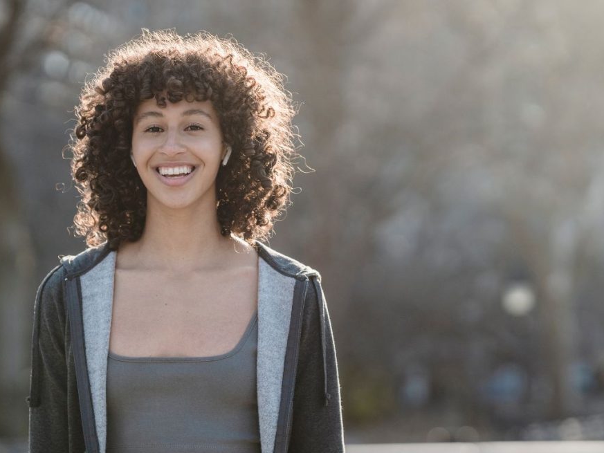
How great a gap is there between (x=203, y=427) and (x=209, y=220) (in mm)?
620

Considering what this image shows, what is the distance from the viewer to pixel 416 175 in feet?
56.8

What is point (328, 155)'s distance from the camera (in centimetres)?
1509

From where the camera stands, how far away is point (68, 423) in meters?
2.78

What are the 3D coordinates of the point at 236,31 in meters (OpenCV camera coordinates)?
(-0.99, -2.93, 15.49)

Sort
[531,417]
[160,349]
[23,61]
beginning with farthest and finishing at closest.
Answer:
[531,417], [23,61], [160,349]

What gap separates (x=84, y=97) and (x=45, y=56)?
42.1ft

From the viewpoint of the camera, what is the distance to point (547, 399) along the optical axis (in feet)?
74.3

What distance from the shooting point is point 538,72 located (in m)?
17.8

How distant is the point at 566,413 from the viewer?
21240mm

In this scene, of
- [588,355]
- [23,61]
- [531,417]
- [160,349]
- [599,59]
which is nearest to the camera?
[160,349]

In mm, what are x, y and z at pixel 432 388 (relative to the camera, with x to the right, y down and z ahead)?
(3050, 3778, 24167)

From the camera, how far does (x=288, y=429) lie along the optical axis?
2771mm

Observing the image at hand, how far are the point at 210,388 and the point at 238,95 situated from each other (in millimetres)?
847

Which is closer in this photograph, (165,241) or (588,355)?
(165,241)

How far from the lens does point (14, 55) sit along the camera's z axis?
1400 cm

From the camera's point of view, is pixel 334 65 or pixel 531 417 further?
pixel 531 417

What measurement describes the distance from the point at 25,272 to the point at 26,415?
2146mm

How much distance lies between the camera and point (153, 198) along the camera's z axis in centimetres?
297

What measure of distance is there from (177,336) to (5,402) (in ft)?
40.0

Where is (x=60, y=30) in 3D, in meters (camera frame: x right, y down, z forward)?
(-3.44, -2.80, 14.65)

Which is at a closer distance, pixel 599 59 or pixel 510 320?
pixel 599 59

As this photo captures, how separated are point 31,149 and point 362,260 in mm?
7305
